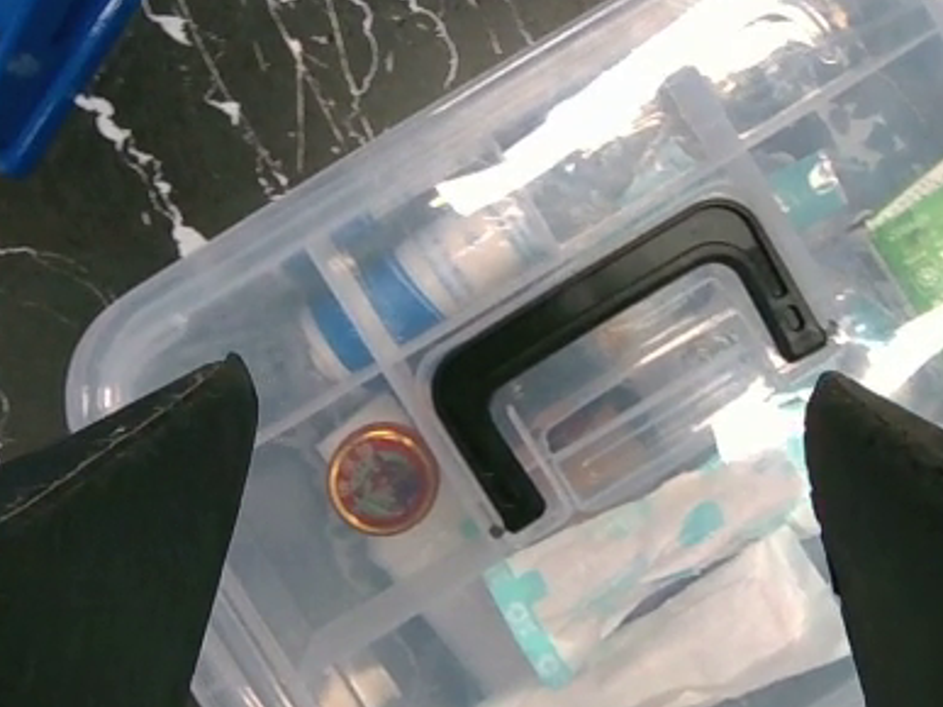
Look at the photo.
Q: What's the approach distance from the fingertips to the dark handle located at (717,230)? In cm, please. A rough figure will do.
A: It's 5 cm.
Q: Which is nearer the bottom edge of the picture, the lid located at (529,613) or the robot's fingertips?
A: The lid located at (529,613) is closer to the bottom edge than the robot's fingertips.
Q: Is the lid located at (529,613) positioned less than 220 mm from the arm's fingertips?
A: yep
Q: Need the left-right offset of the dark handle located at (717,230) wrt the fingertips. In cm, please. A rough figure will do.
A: Maybe 4 cm right.
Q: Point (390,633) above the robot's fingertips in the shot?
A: Nope.
